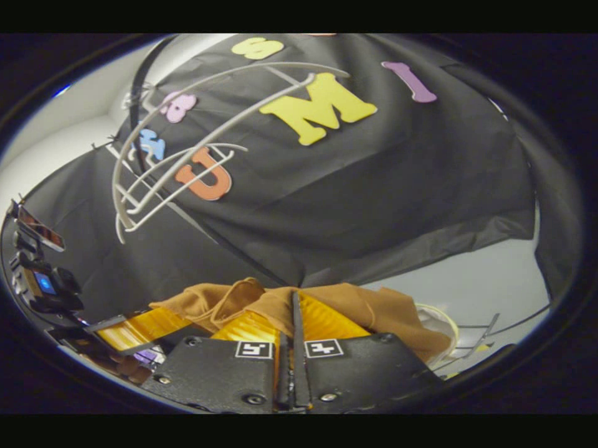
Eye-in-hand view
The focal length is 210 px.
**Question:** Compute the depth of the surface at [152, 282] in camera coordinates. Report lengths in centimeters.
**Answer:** Its depth is about 94.8 cm.

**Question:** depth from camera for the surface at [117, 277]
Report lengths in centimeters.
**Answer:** I'd estimate 87.0 cm.

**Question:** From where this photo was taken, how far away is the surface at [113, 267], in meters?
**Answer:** 0.850 m, roughly.

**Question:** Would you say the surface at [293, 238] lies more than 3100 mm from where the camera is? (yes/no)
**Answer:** No.

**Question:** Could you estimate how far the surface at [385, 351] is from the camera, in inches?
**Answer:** I'd estimate 2.5 in.

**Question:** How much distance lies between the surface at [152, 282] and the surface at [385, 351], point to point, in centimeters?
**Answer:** roughly 130.8 cm

